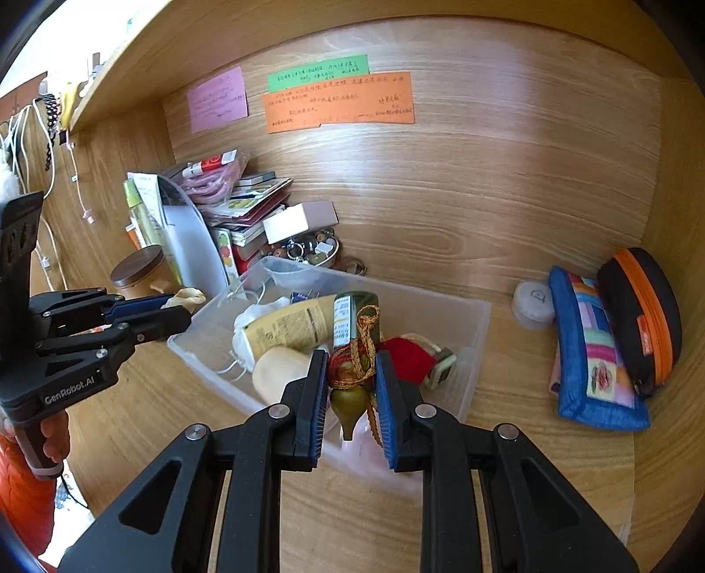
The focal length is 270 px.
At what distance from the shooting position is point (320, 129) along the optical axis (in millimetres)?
303

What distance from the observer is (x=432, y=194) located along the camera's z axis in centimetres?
30.0

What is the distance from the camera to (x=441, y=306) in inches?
9.22

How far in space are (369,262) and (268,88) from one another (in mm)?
296

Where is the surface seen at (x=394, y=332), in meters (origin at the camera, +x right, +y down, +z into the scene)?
(0.048, 0.041, 0.283)

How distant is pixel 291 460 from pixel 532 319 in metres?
0.309

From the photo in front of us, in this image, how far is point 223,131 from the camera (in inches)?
13.87

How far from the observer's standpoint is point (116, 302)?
137mm

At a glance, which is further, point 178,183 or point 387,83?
point 178,183

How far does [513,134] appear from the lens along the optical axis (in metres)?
0.213

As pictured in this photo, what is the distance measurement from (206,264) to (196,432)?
35.3 cm

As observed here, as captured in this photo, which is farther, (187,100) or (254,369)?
(187,100)

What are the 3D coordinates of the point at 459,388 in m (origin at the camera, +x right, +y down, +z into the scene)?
(0.103, 0.088, 0.226)

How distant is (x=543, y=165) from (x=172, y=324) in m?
0.365

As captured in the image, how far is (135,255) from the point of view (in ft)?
0.973

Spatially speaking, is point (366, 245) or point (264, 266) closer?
point (264, 266)

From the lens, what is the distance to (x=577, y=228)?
23.1cm

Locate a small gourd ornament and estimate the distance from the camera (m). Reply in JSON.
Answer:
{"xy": [349, 399], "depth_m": 0.104}

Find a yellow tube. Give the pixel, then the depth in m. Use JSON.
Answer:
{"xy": [290, 327], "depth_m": 0.245}
